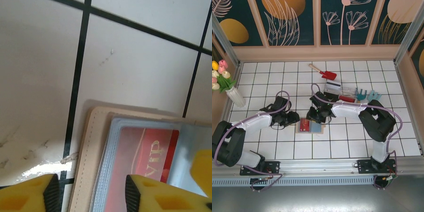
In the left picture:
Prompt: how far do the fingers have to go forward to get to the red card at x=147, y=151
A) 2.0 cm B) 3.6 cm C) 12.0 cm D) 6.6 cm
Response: B) 3.6 cm

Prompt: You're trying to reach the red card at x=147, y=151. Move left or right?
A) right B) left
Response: A) right

